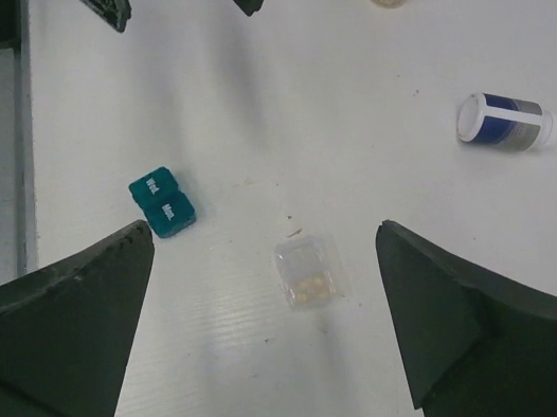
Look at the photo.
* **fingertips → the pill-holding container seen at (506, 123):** 13.6 inches.
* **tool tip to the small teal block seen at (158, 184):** 9.8 inches.
